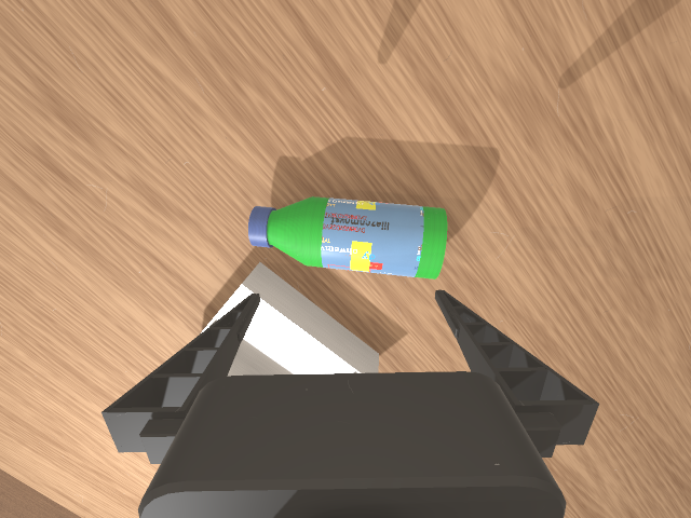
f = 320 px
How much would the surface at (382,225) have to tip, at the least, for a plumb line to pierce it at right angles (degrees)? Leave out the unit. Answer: 42
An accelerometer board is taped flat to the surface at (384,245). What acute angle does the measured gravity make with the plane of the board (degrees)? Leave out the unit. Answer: 78
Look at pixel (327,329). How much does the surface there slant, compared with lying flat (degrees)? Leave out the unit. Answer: 90
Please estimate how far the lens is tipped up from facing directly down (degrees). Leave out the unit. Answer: 26
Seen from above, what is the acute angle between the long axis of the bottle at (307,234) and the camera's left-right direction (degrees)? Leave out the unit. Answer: 3
